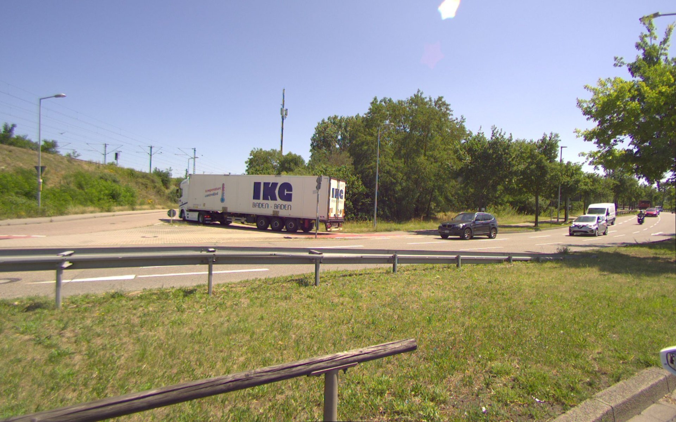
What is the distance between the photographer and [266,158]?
55050 millimetres

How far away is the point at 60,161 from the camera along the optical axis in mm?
42902

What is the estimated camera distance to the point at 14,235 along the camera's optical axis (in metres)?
16.0

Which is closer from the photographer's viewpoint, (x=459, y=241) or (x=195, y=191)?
(x=459, y=241)

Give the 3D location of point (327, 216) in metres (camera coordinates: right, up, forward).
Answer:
(-0.89, -0.19, 23.69)

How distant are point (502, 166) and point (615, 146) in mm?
16984

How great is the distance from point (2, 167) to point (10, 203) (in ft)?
38.3

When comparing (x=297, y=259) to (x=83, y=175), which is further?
(x=83, y=175)

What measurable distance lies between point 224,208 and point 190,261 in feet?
73.5

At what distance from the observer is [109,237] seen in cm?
1613

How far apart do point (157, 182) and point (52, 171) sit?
20.4 metres

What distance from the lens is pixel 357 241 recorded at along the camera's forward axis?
56.3 ft

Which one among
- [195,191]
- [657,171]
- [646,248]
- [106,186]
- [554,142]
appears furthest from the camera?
[106,186]

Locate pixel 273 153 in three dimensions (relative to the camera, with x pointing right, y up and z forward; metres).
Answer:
(-10.03, 8.57, 51.68)

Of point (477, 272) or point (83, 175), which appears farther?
point (83, 175)

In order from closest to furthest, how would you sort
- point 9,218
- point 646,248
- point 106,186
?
point 646,248, point 9,218, point 106,186

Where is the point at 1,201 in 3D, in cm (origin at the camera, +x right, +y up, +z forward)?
(-2285, 77, 2338)

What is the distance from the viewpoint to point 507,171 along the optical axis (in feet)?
93.6

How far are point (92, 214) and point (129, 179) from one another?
98.4 ft

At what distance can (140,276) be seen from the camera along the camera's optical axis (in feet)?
25.3

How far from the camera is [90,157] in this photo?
50255 mm

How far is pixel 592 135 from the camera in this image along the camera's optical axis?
40.6 ft

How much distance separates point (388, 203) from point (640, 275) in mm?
28901
